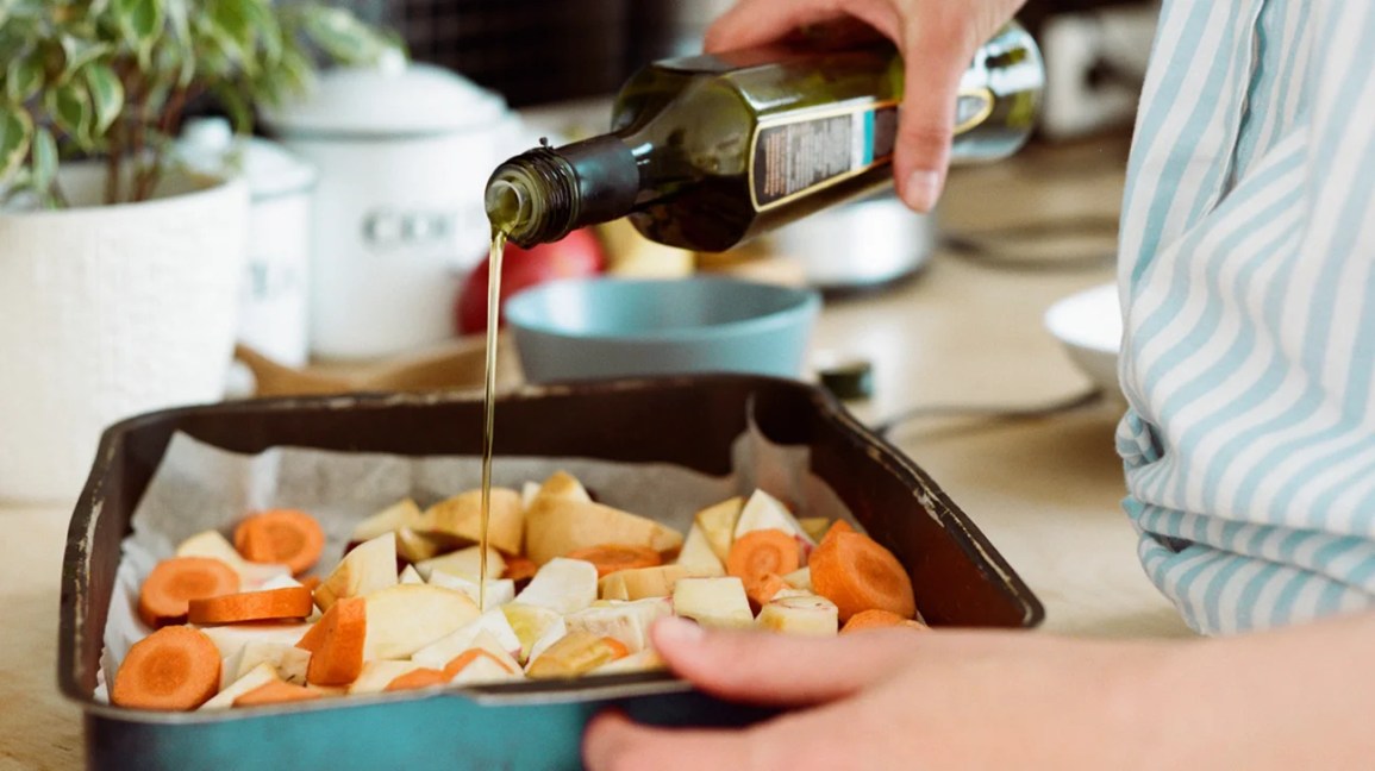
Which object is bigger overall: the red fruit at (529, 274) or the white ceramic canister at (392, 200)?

The white ceramic canister

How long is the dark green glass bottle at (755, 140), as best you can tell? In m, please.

0.24m

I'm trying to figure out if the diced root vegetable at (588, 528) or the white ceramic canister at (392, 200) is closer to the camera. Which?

The diced root vegetable

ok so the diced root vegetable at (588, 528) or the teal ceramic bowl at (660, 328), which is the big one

The teal ceramic bowl

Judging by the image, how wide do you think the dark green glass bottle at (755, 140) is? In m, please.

0.07m

